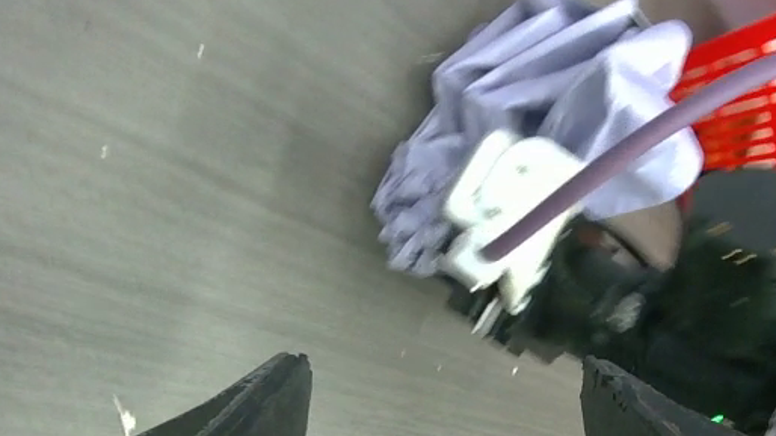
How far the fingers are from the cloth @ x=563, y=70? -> Approximately 29.5cm
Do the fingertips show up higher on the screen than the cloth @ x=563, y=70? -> No
